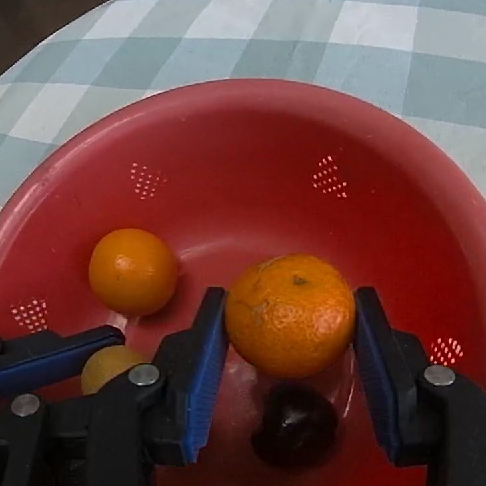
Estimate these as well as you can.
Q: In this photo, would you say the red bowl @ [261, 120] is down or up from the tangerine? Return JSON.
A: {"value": "up"}
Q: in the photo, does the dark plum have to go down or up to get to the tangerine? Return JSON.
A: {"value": "up"}
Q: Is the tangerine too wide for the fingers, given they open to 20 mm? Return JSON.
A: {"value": true}
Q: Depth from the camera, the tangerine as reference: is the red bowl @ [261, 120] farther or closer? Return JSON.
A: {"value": "farther"}
